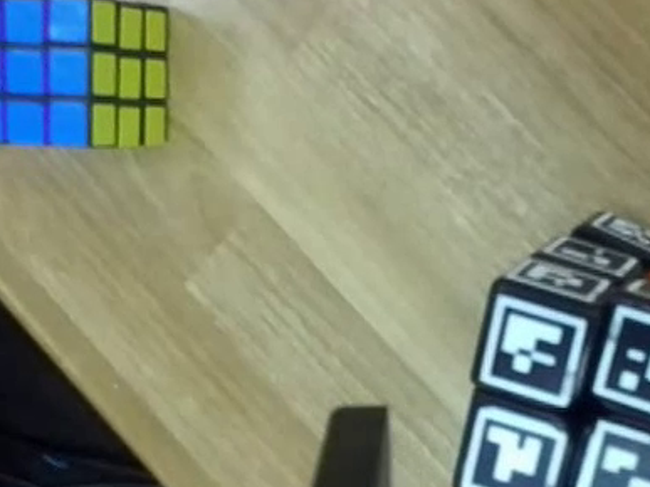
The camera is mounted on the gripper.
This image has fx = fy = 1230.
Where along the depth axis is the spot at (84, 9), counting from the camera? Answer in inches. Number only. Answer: 9.3
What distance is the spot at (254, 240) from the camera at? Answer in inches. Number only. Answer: 10.2
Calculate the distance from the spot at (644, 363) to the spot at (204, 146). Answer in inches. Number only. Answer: 4.5
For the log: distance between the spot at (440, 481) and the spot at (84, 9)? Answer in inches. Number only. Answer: 4.5
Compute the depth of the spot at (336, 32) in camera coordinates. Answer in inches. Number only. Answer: 9.7
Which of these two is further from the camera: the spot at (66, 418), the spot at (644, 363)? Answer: spot at (66, 418)
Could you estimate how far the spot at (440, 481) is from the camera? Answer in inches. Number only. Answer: 9.9
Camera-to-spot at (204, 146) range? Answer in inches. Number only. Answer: 10.3
